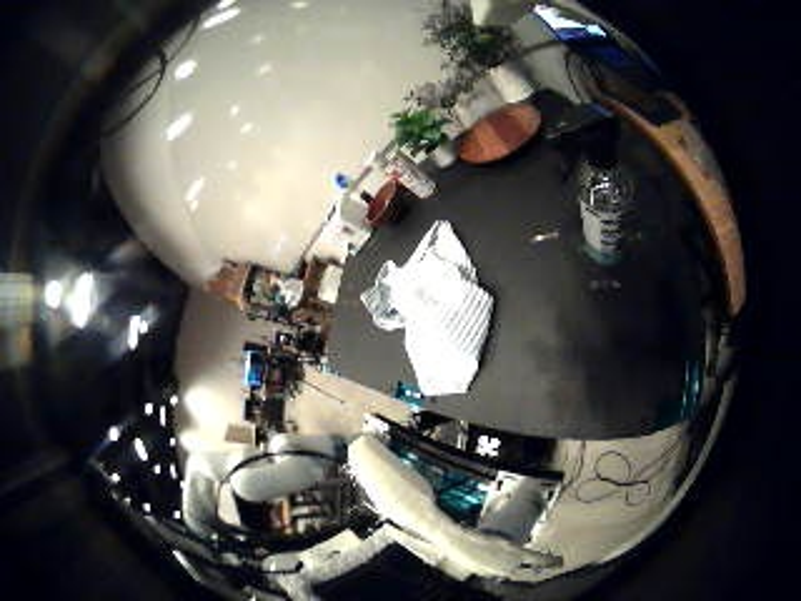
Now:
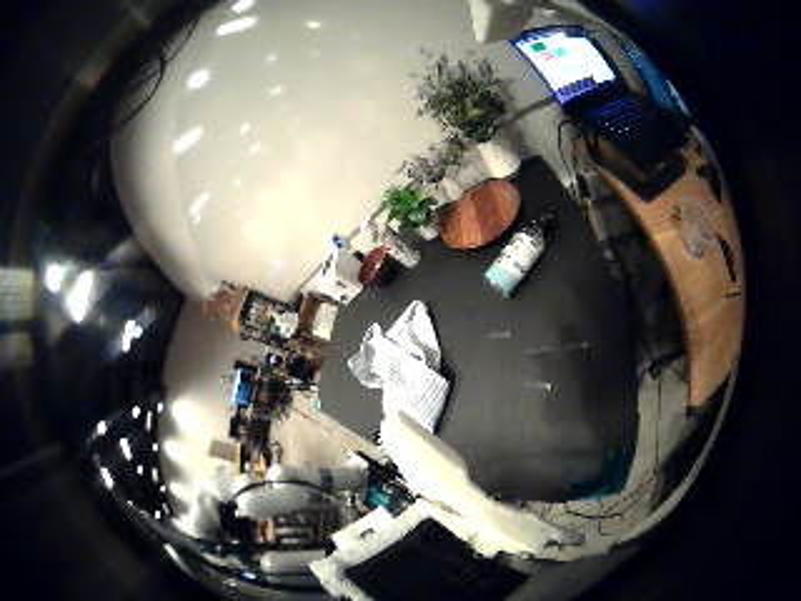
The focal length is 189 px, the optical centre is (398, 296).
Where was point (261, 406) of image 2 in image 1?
[274, 386]
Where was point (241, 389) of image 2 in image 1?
[252, 370]
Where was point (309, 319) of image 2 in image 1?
[314, 285]
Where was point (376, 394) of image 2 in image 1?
[397, 335]
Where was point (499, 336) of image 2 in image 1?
[546, 237]
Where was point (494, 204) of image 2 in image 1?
[513, 121]
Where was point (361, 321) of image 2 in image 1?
[372, 266]
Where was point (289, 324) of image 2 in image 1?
[294, 291]
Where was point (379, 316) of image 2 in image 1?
[393, 253]
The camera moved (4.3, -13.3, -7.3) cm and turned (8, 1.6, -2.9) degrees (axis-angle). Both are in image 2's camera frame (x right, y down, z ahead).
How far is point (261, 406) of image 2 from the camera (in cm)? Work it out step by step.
Same point in image 1: (274, 386)
Lens distortion: too large to triangulate
Estimated depth ≈ 363.7 cm
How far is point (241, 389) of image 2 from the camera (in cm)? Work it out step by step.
Same point in image 1: (252, 370)
Lens distortion: too large to triangulate
Estimated depth ≈ 339.9 cm
